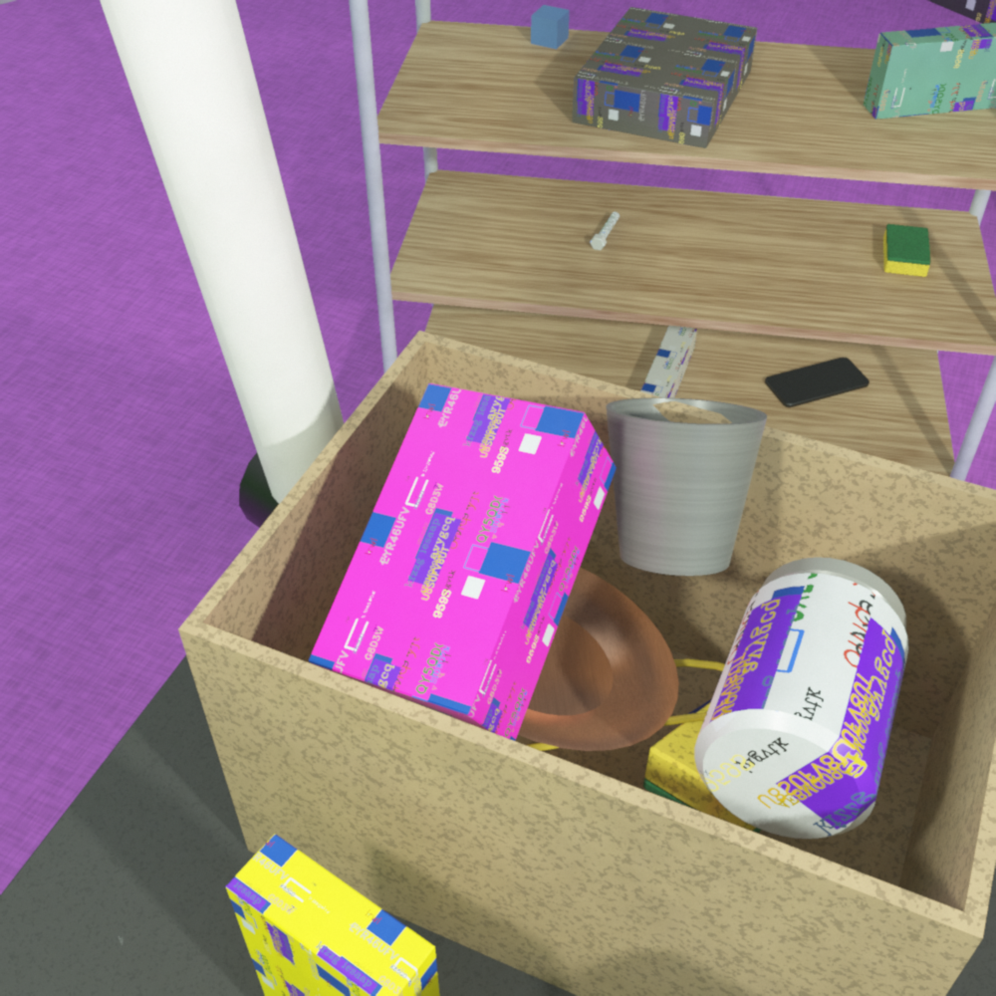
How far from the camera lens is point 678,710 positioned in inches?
31.48

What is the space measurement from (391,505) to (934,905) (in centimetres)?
30.6

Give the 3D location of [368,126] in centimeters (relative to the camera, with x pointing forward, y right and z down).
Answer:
(139.3, -15.3, -43.8)

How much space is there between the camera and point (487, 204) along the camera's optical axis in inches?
67.70

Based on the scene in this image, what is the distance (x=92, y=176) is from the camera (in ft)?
8.815

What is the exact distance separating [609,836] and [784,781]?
91 millimetres

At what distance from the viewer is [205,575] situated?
1.844 meters

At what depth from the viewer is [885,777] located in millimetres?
763

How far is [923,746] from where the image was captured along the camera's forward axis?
2.555 feet

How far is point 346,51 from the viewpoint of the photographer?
3.130 m

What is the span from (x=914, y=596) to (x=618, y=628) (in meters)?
0.178

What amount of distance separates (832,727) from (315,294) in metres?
1.966

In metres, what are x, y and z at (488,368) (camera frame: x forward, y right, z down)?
(0.727, -0.006, -0.080)

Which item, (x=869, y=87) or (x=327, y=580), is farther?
(x=869, y=87)

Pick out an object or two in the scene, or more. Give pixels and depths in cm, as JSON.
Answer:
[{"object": "cup", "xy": [680, 483], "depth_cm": 62.3}, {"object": "jar", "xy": [807, 700], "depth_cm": 54.7}]

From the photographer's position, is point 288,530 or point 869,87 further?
point 869,87

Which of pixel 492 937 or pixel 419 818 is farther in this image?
pixel 492 937

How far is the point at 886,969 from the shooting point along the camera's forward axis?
51.0 cm
